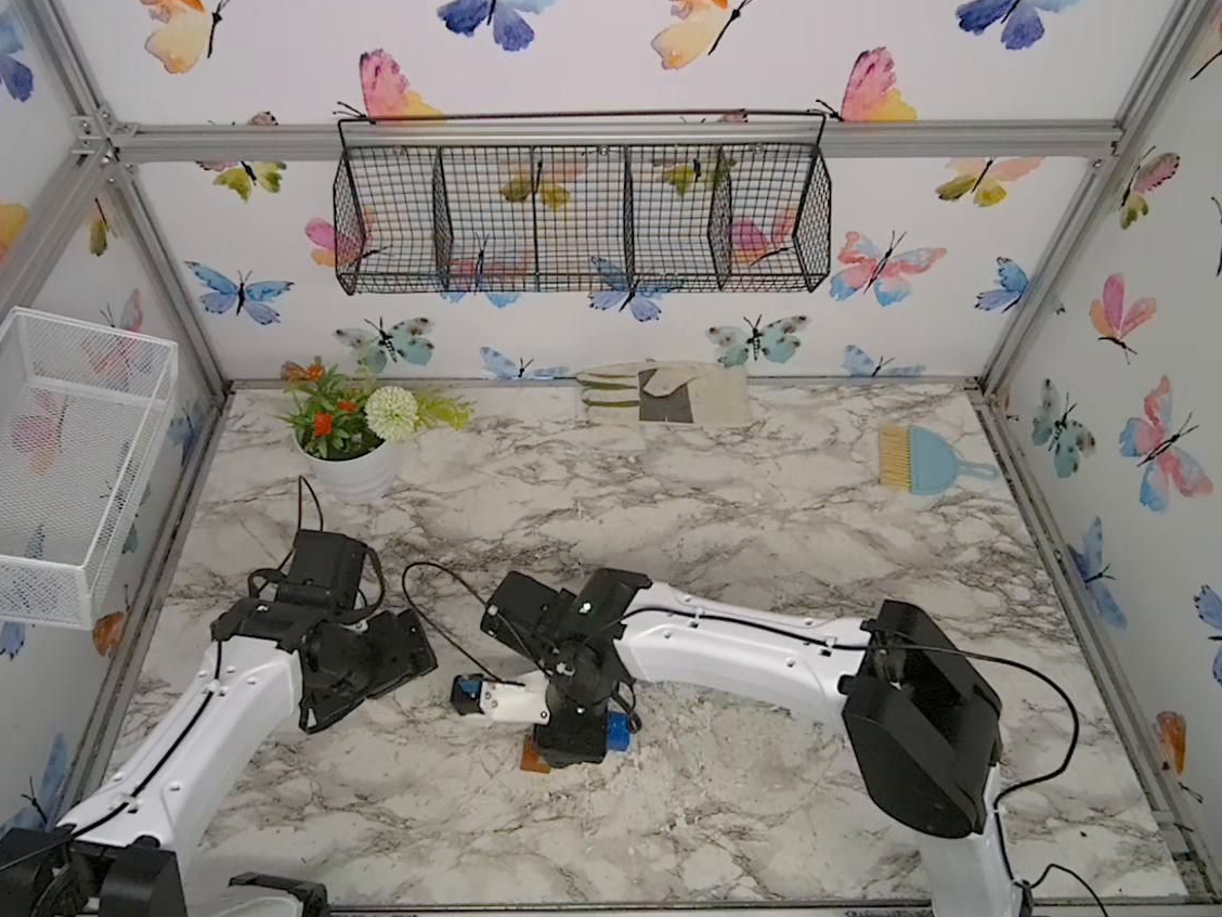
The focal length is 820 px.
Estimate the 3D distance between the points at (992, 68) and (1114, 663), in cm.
71.7
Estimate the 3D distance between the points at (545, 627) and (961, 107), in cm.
77.5
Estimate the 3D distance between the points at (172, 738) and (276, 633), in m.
0.112
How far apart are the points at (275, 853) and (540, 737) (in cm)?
31.8
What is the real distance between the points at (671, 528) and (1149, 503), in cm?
55.5
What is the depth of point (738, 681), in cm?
56.4
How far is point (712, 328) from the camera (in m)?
1.214
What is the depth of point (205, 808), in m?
0.484
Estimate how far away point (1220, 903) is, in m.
0.827
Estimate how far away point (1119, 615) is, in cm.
100.5
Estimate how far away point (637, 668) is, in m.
0.613
